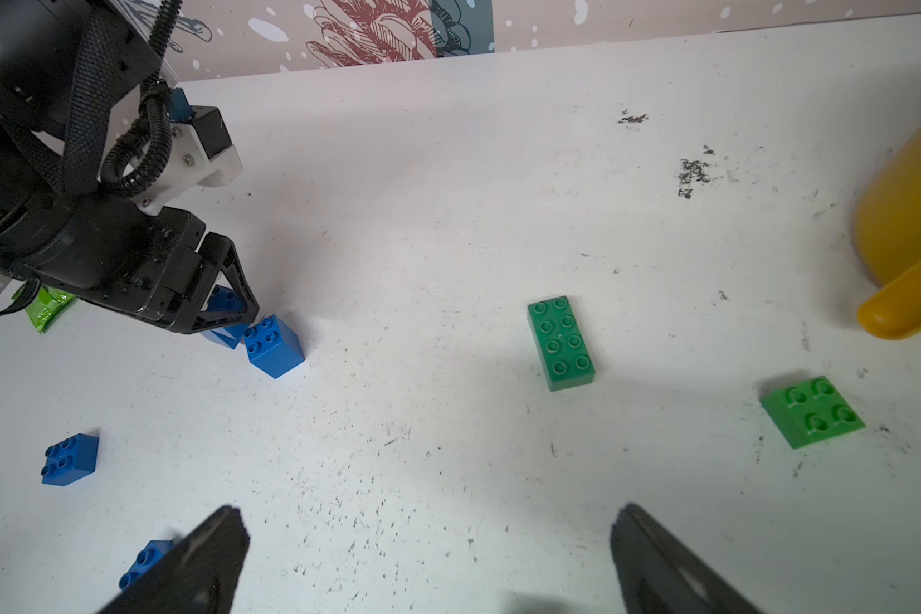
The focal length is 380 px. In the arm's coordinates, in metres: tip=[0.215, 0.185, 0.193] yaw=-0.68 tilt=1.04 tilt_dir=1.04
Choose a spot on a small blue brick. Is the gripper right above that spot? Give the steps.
Small blue brick: at (69, 457)
Where the gripper would land: (499, 548)
Gap right in the picture ≈ -0.371 m
Gap up in the picture ≈ 0.063 m
Picture right, in the arm's axes = (cos(yaw), sin(yaw)) = (cos(-0.68), sin(-0.68)) = (0.778, -0.629)
Picture up, in the arm's axes = (-sin(yaw), cos(yaw)) = (0.629, 0.778)
Move = gap right × picture right + gap up × picture up = -0.371 × (0.778, -0.629) + 0.063 × (0.629, 0.778) = (-0.249, 0.282) m
Goal = tip + move = (0.215, 0.185) + (-0.249, 0.282) = (-0.034, 0.467) m
Distance to move = √((-0.249)² + 0.282²) = 0.376 m
Lined up (within 0.02 m)? 0.376 ≥ 0.02, so no
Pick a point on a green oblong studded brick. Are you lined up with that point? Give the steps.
Green oblong studded brick: at (555, 329)
Where the gripper would land: (499, 548)
Gap right in the picture ≈ 0.057 m
Gap up in the picture ≈ 0.135 m
Picture right, in the arm's axes = (cos(yaw), sin(yaw)) = (cos(-0.68), sin(-0.68)) = (0.778, -0.629)
Picture up, in the arm's axes = (-sin(yaw), cos(yaw)) = (0.629, 0.778)
Move = gap right × picture right + gap up × picture up = 0.057 × (0.778, -0.629) + 0.135 × (0.629, 0.778) = (0.129, 0.069) m
Goal = tip + move = (0.215, 0.185) + (0.129, 0.069) = (0.344, 0.254) m
Distance to move = √(0.129² + 0.069²) = 0.146 m
Lined up (within 0.02 m)? 0.146 ≥ 0.02, so no
